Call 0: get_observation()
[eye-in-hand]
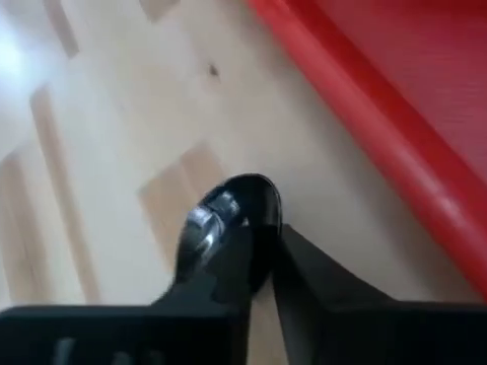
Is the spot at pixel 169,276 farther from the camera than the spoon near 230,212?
Yes
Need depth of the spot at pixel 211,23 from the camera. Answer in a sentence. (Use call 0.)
It's about 5.6 inches away.
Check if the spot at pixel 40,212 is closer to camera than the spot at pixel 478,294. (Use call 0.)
No
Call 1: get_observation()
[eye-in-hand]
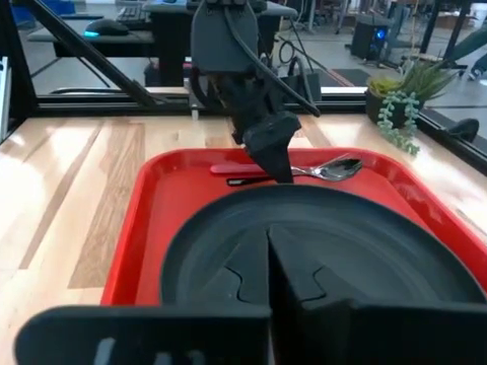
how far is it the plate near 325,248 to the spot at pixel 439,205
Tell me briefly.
Estimated: 5.6 inches.
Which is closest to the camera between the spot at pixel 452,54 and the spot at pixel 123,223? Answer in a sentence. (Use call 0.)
The spot at pixel 452,54 is nearer.
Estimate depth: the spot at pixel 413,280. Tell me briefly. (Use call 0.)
About 3.6 inches.
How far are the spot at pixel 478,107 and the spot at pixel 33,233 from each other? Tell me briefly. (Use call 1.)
Roughly 176.3 inches in a straight line.
